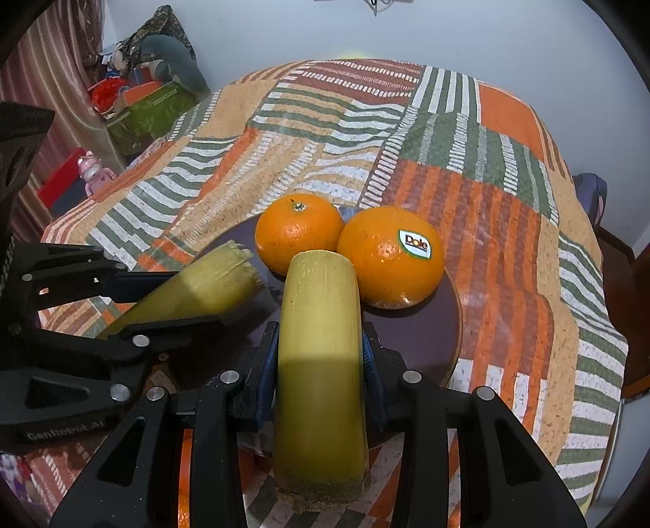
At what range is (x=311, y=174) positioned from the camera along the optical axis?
25.8 cm

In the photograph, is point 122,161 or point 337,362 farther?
point 122,161

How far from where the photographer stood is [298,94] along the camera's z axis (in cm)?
29.4

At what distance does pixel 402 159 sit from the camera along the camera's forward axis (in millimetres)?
230

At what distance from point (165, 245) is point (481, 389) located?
254 mm

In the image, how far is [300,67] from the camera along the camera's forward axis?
32.7cm

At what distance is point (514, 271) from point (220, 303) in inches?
8.90

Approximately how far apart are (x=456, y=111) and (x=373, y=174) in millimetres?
191

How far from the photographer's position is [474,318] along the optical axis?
0.14 m

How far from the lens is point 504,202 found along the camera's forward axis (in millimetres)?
190

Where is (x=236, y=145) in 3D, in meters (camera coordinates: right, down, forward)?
(-0.105, -0.162, 0.289)

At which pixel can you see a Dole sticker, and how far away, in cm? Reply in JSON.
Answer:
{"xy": [415, 244], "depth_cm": 12.4}

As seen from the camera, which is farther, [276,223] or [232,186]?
[232,186]

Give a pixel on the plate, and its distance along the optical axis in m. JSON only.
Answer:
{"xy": [446, 325], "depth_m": 0.135}

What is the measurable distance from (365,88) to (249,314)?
357mm

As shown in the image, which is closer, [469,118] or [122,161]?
[469,118]

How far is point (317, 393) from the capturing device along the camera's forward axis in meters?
0.08

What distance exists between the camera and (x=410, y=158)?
9.01 inches

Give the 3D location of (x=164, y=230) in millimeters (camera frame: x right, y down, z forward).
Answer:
(-172, -44, 243)
